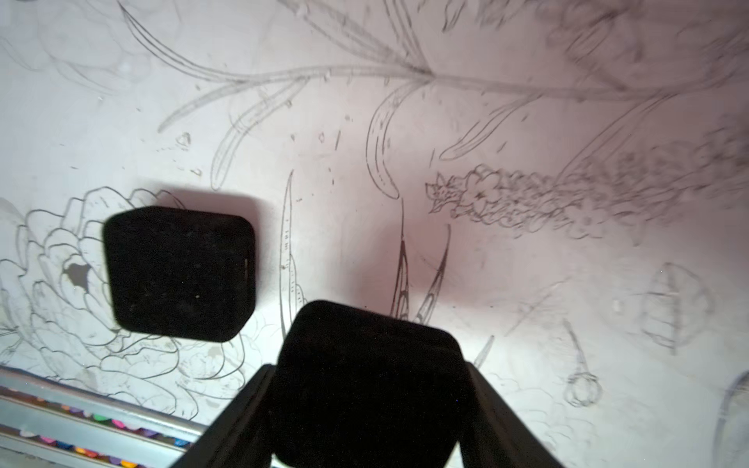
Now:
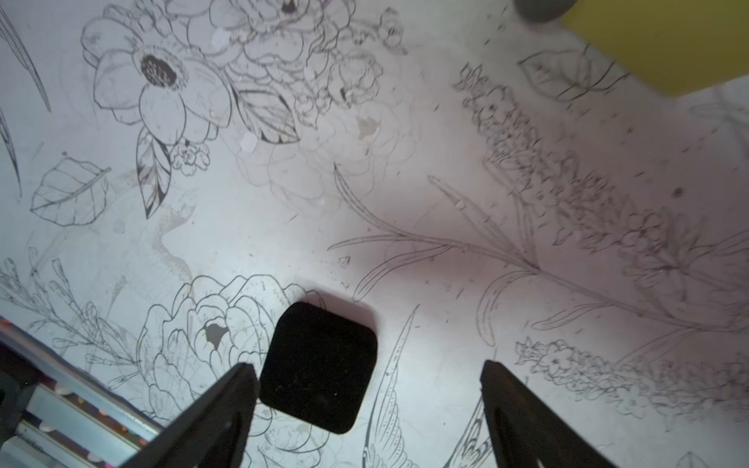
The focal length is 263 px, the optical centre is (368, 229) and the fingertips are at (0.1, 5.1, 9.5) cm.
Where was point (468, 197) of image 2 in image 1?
out of view
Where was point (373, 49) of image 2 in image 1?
out of view
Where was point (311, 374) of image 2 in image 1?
[160, 280]
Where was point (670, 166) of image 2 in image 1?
out of view
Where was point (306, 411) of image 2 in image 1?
[174, 325]
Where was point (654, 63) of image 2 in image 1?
out of view
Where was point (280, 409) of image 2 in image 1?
[150, 332]
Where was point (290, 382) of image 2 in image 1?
[141, 297]
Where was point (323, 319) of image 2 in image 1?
[148, 213]
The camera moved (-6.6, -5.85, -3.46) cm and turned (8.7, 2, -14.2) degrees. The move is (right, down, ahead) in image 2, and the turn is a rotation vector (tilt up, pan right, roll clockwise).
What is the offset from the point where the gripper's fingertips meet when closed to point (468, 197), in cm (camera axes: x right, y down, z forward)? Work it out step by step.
Same point in image 1: out of view, so can't triangulate
Depth by eye ≈ 15.4 cm
Right of the camera ≈ 5.8 cm
Down from the camera ≈ -1.7 cm
Offset = (right, down, depth) − fingertips = (5.8, -1.7, 15.4) − (0.1, 5.1, 9.5) = (5.7, -6.8, 5.9) cm
Between the fingers? no
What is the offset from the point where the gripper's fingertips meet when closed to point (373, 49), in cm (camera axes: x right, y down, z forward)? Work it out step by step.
Same point in image 1: out of view, so can't triangulate
Depth by eye ≈ 15.0 cm
Right of the camera ≈ 0.3 cm
Down from the camera ≈ -9.6 cm
Offset = (right, down, depth) − fingertips = (0.3, -9.6, 15.0) − (0.1, 5.1, 9.5) = (0.2, -14.7, 5.5) cm
Between the fingers? no
